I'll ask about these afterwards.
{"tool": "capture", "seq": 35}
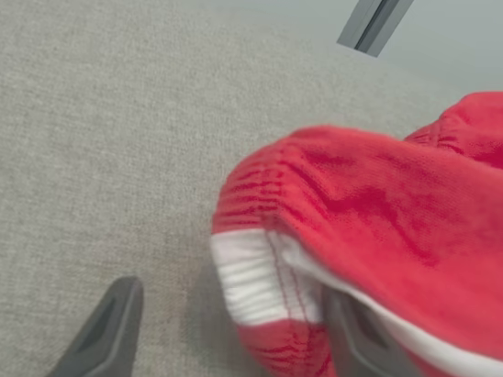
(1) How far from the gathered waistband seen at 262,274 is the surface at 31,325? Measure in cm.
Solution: That's roughly 5.9 cm.
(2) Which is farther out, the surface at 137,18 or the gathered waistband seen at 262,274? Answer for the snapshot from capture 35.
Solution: It's the surface at 137,18.
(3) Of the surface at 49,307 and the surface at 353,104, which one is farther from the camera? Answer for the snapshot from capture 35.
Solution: The surface at 353,104 is farther.
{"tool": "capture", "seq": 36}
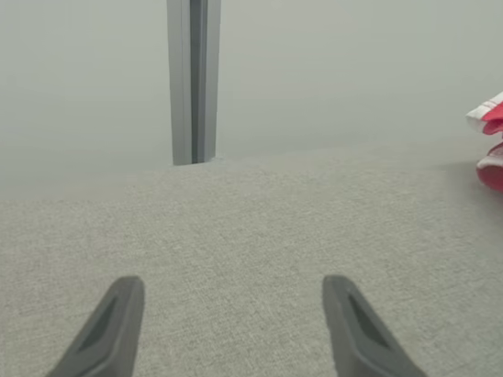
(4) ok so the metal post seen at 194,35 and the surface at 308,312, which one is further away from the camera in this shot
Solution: It would be the metal post seen at 194,35.
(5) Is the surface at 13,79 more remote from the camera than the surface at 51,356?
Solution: yes
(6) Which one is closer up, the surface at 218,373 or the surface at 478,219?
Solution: The surface at 218,373 is closer to the camera.
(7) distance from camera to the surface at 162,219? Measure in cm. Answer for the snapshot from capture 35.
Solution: About 14.3 cm from the camera.
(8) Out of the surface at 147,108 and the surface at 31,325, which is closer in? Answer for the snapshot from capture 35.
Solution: That's the surface at 31,325.
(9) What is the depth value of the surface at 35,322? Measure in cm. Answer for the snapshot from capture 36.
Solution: 18.1 cm.
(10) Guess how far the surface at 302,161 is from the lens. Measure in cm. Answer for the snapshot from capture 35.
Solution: Approximately 10.0 cm.
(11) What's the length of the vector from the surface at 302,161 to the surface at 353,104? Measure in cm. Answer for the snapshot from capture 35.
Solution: Close to 17.0 cm.
